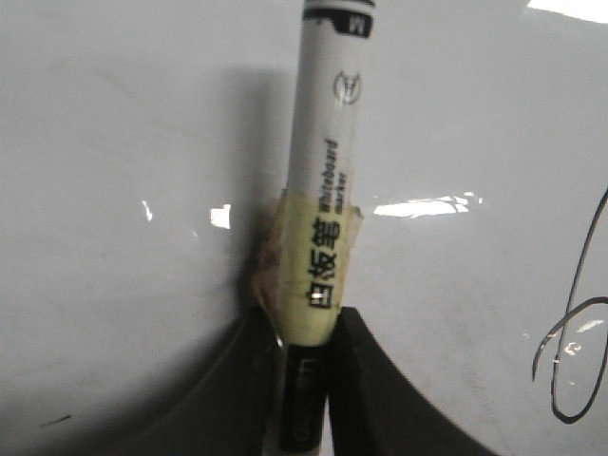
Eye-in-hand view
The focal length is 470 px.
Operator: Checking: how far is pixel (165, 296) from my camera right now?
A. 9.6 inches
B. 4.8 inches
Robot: B
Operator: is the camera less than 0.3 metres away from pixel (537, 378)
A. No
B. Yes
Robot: B
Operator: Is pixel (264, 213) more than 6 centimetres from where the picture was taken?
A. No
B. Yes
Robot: B
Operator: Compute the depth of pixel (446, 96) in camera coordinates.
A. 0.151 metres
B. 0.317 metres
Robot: A
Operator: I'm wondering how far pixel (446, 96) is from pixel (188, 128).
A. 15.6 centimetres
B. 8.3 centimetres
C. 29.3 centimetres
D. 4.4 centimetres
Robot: B
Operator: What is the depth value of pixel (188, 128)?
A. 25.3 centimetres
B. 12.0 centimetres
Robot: B
